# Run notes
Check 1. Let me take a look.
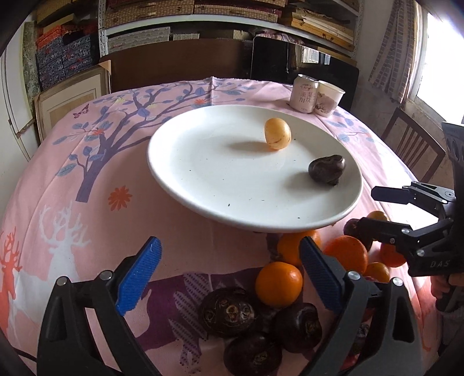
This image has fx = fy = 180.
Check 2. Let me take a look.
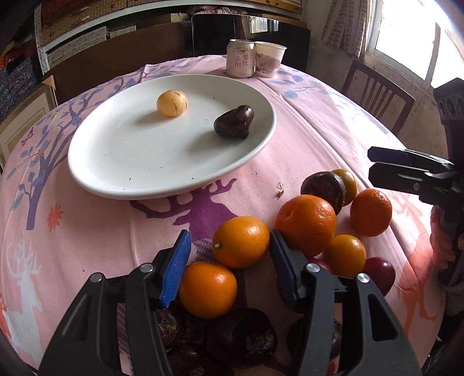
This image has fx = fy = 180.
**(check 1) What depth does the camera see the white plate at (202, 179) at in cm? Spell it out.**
Nineteen centimetres

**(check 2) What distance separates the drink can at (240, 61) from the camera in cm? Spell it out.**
Thirty-one centimetres

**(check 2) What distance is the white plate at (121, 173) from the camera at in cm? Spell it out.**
Fifteen centimetres

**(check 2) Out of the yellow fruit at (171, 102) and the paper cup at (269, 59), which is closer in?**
The yellow fruit

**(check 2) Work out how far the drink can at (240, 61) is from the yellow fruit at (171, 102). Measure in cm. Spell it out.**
Twenty-two centimetres

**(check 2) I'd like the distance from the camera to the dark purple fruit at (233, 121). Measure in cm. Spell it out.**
Sixteen centimetres

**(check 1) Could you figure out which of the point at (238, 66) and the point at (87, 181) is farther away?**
The point at (238, 66)

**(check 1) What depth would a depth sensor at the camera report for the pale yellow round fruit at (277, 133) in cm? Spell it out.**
Twenty-two centimetres

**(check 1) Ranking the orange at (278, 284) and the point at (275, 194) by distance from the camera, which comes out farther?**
The point at (275, 194)

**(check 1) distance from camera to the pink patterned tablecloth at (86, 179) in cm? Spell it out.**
Nineteen centimetres

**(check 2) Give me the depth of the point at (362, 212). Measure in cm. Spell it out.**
Twelve centimetres

